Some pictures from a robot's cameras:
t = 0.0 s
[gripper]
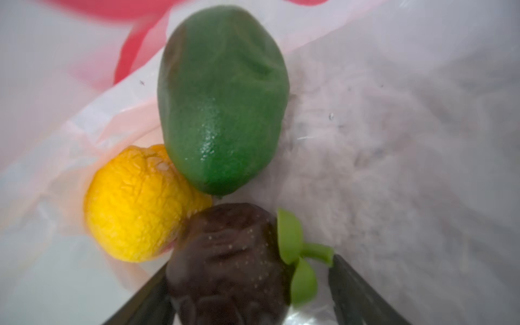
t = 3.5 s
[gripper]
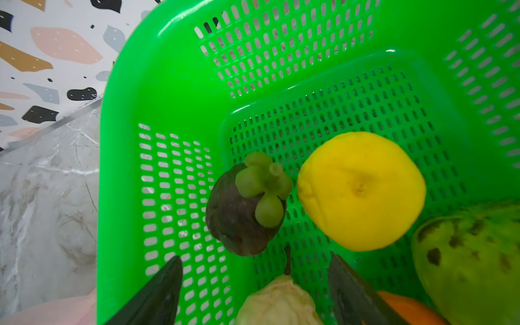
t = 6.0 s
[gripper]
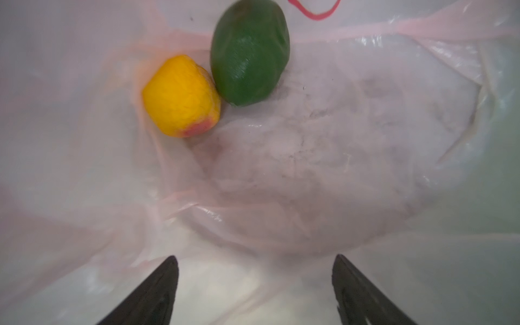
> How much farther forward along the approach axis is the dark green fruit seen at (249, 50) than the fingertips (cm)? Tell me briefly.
9.8 cm in the pointing direction.
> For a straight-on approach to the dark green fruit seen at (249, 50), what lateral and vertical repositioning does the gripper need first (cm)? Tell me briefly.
You'd go 0.3 cm left and 9.5 cm up.
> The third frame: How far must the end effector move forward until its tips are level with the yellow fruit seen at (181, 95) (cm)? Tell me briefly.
I'd say 8.4 cm.
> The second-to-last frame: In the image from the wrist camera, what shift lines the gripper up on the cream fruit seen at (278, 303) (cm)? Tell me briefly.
Go 1.5 cm right and 3.9 cm down.
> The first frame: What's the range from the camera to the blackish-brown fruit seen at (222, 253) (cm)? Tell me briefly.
Its depth is about 6.8 cm.
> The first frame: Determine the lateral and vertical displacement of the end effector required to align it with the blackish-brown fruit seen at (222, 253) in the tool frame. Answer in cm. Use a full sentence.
Move 1.1 cm left and 2.8 cm up to align with the blackish-brown fruit seen at (222, 253).
